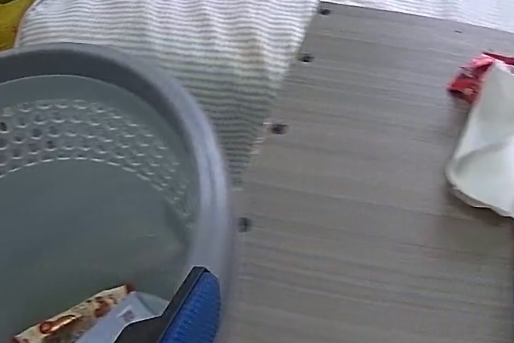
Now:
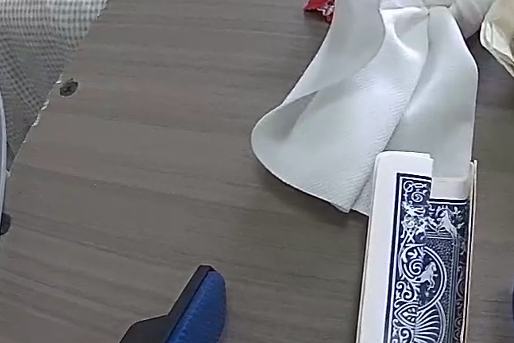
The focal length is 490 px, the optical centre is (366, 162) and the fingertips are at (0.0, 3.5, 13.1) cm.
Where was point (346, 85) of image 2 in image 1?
[503, 142]
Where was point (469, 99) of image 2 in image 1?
out of view
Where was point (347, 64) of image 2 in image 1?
[500, 129]
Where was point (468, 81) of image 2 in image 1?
out of view
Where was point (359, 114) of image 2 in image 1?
[511, 159]
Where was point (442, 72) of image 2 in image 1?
out of view
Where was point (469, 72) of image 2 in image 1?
out of view
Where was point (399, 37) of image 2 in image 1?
out of view
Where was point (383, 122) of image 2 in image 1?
out of view
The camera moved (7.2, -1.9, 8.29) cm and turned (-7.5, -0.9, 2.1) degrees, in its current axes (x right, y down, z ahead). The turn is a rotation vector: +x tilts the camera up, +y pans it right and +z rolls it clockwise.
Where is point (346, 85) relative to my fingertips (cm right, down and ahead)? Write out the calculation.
Same point in image 1: (503, 142)
Lens distortion: small
Corrected for the turn = (503, 142) rotated by (7.5, 0.9, -2.1) degrees = (511, 72)
Parallax in x = 511 - 346 = 165 px
Pixels from centre = 511 - 366 = 145 px
Depth = (focal length * move right - pixels from centre * move ahead) / parallax = (490 * 7.2 - 145 * 8.29) / 165 = (3528 - 1202.05) / 165 = 2325.95 / 165 = 14.1 cm
Right of the camera = (x - centre x) * depth / focal length = (346 - 366) * 14.1 / 490 = -0.6 cm
Down from the camera = (y - centre y) * depth / focal length = (85 - 162) * 14.1 / 490 = -2.2 cm
From the fingertips = (right, down, depth) - fingertips = (-0.6, -2.2, 14.1) - (0.0, 3.5, 13.1) = (-0.6, -5.7, 1.0) cm
Between the fingers? no
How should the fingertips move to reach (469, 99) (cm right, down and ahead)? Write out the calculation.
Same point in image 1: out of view, so can't triangulate
Estimated depth ~ 14.8 cm
Right of the camera = (x - centre x) * depth / focal length = (469 - 366) * 14.8 / 490 = 3.1 cm
Down from the camera = (y - centre y) * depth / focal length = (99 - 162) * 14.8 / 490 = -1.9 cm
From the fingertips = (right, down, depth) - fingertips = (3.1, -1.9, 14.8) - (0.0, 3.5, 13.1) = (3.1, -5.4, 1.7) cm
Between the fingers? no
